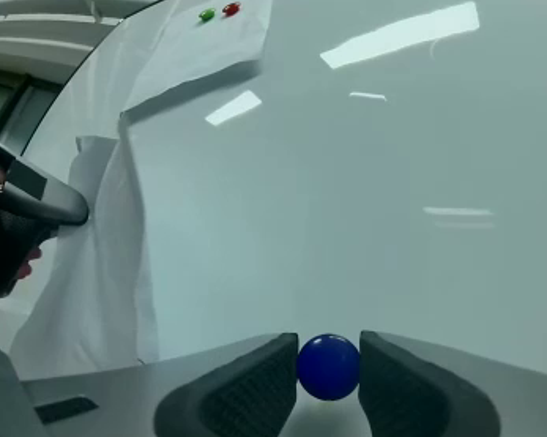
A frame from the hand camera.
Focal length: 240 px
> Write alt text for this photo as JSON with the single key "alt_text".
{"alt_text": "A gripper holds a round blue object in front of a shiny white board, with a white sheet hanging at the left."}
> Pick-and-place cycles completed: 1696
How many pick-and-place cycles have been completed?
1696 pick-and-place cycles have been completed.
> Given 0.17 metres, is the blue magnet seen at (330, 373) nearer the camera than that? Format: JSON
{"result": true}
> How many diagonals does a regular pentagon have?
A regular pentagon has five diagonals.
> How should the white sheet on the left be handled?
Hold it gently and keep it flat against the board so that it doesn't crease or tear.
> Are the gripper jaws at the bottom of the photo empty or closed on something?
They are closed on a round object.
